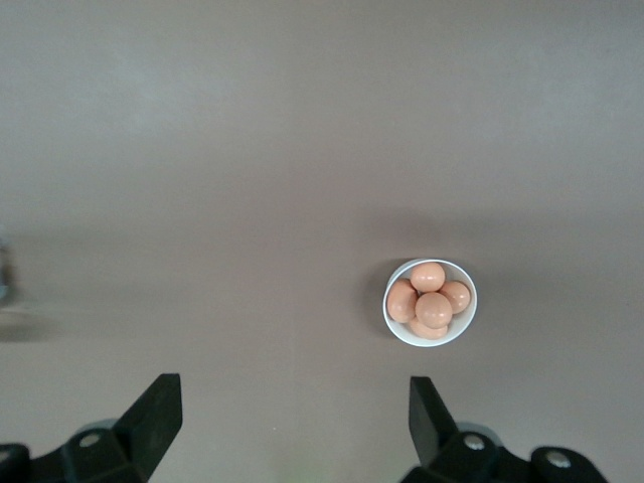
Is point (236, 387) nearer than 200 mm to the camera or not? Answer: no
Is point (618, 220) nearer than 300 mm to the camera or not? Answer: no
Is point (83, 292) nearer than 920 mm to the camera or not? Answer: yes
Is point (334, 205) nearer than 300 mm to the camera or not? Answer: no
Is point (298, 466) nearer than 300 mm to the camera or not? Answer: no
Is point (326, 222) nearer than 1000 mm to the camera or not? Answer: yes
